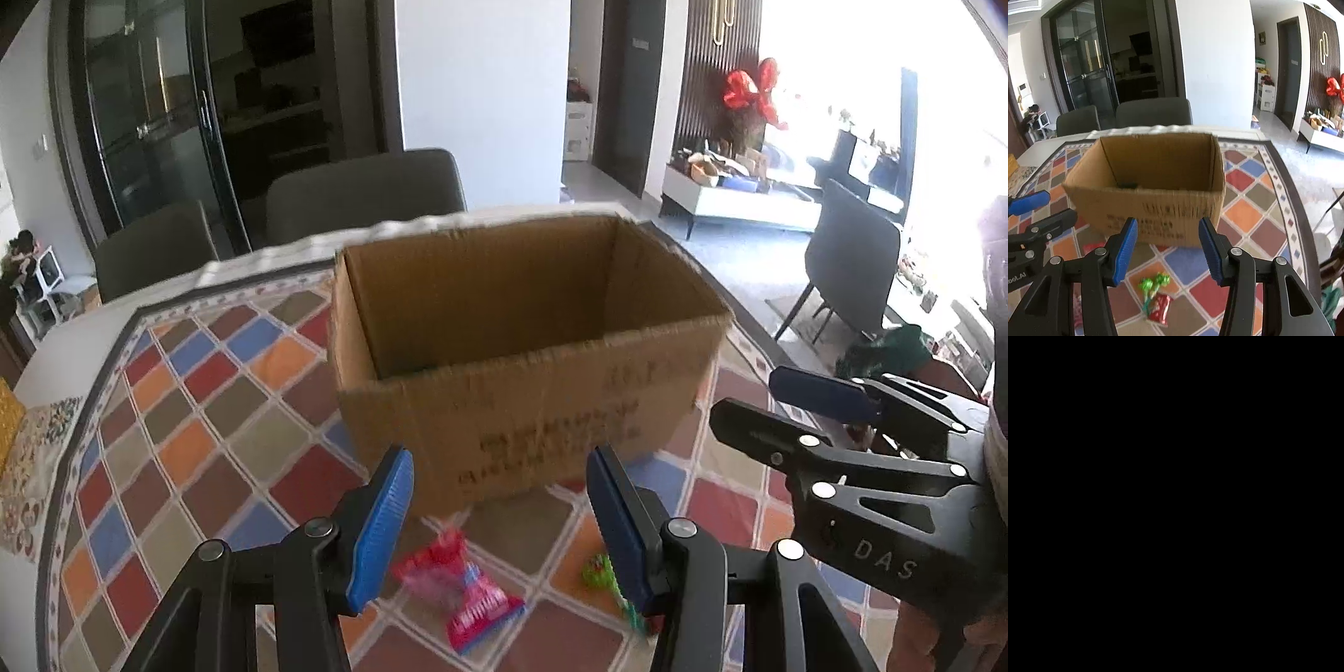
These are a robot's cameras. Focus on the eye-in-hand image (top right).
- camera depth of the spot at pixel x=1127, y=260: 0.079m
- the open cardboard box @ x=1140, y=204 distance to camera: 0.181m
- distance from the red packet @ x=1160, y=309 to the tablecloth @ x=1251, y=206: 0.271m
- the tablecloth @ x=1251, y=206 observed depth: 0.317m
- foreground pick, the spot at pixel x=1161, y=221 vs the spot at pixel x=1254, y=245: the spot at pixel x=1161, y=221
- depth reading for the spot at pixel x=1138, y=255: 0.252m
